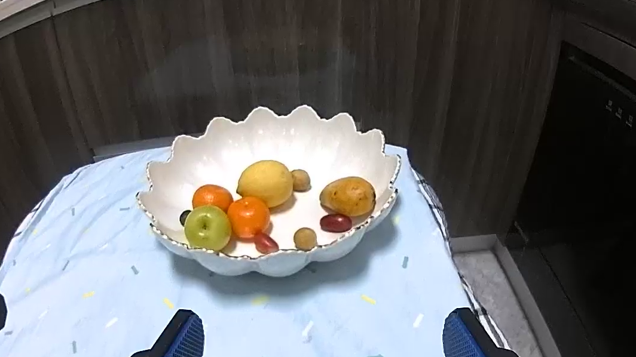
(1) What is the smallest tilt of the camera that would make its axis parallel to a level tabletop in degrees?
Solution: Roughly 34°
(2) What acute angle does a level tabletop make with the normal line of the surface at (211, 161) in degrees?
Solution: Roughly 39°
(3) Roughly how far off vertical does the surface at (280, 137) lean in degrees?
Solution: Roughly 44°
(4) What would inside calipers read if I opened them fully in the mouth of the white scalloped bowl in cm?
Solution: Roughly 26.9 cm
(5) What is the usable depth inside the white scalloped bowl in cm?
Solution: Roughly 6.0 cm
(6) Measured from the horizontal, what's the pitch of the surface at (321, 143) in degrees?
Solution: Roughly 47°
